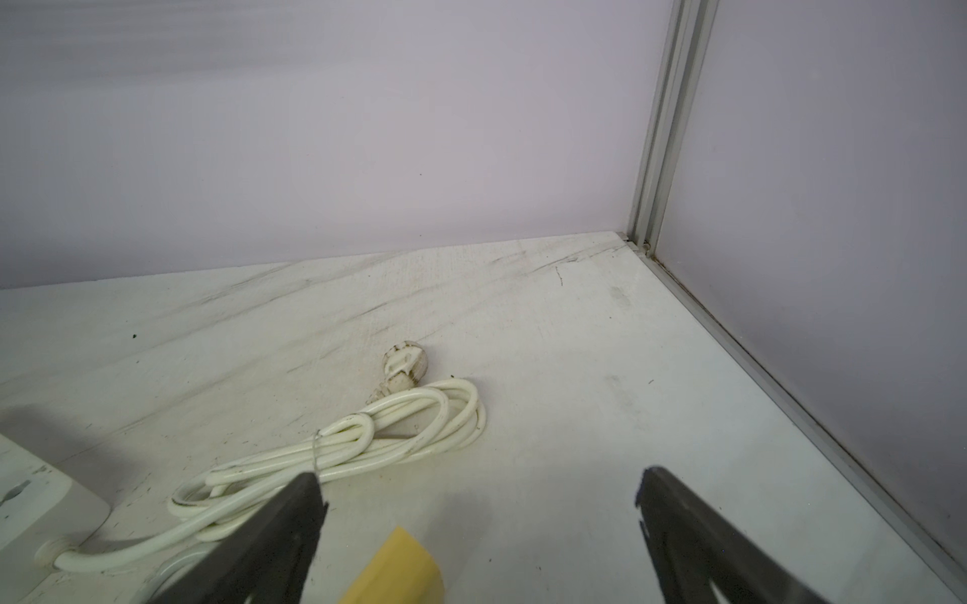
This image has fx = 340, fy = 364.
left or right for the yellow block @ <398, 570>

left

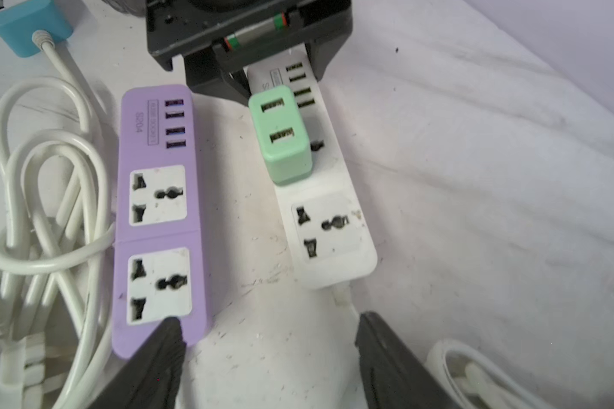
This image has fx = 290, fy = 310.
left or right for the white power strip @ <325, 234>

right

